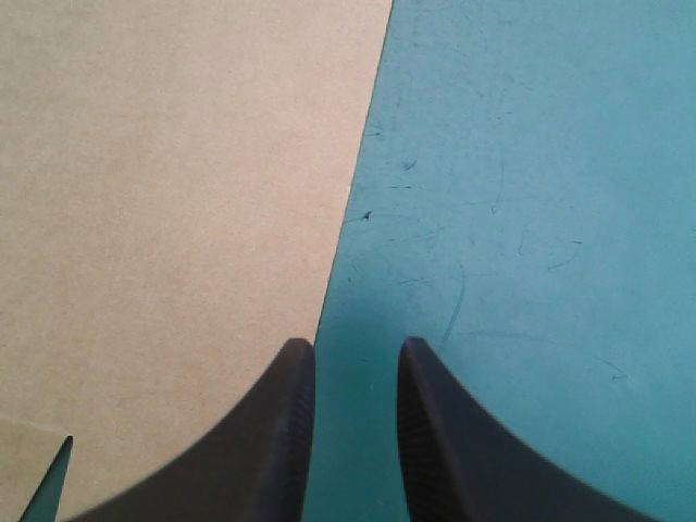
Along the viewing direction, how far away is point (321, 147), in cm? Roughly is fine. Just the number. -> 27
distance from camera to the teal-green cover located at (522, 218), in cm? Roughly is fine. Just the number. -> 27
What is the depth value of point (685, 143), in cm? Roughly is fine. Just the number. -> 27
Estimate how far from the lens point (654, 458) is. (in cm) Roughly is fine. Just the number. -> 25
